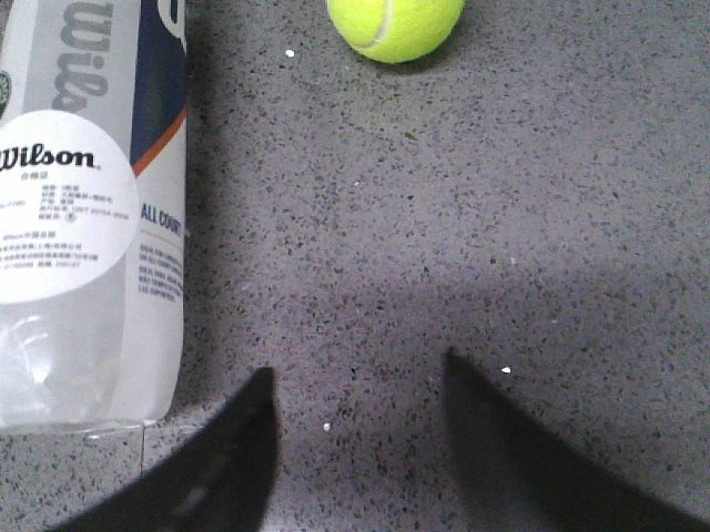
Of point x=236, y=481 and point x=281, y=340, the shallower in depth is point x=236, y=481.
Relative to the camera, point x=359, y=114 sits at a depth of 267mm.
The real-world distance between point x=236, y=481 and point x=617, y=355 is approximately 193mm.
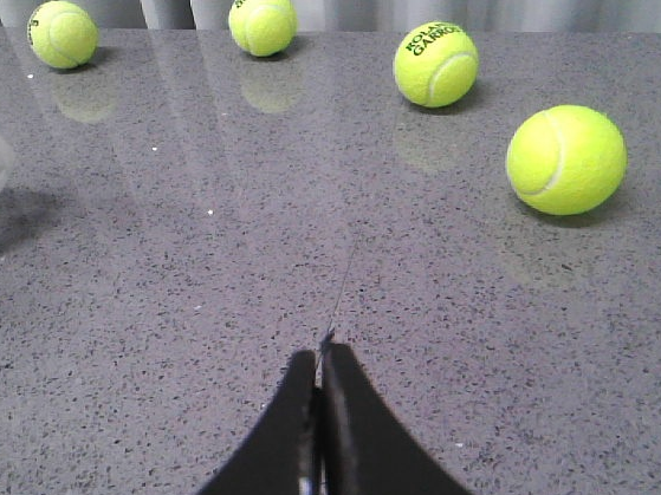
Of point x=26, y=109 and point x=185, y=314, the shallower in depth is point x=185, y=314.
Relative to the camera, point x=251, y=36 sits at a depth of 563mm.
The real-world distance between point x=569, y=324 and point x=185, y=314 is approximately 203mm.
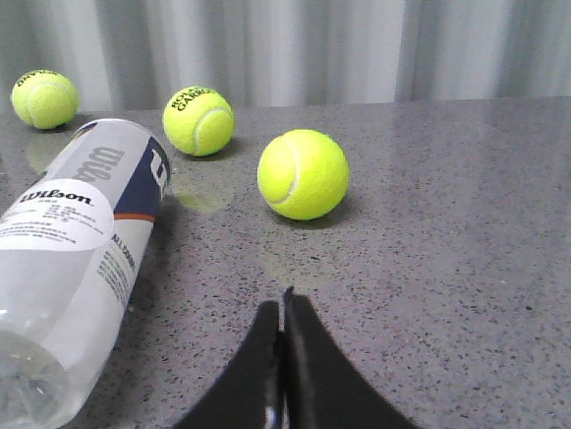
Of point x=311, y=318 and point x=485, y=321, the shallower in depth is point x=311, y=318.
Relative to the camera, point x=438, y=337 sits at a depth of 242mm.
The real-world distance between point x=311, y=318 and point x=537, y=344 is approximately 182mm.
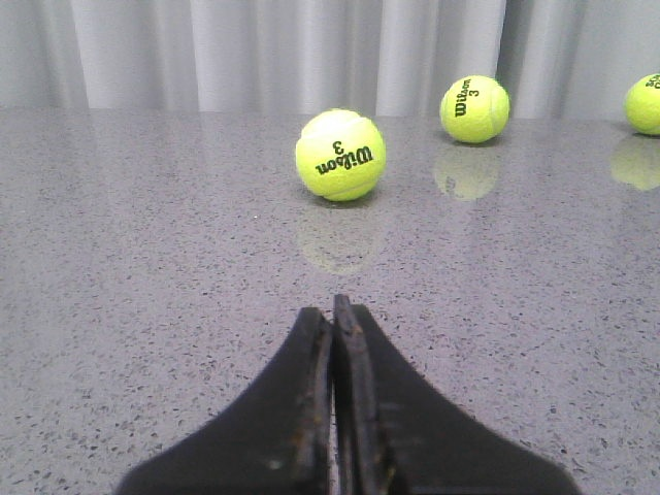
Of point x=35, y=405 and point x=487, y=53, the shallower in depth is point x=35, y=405.
Relative to the camera, point x=590, y=452 sits at a depth of 181mm.
The real-world distance between point x=440, y=329 and point x=487, y=53 is approximately 458mm.
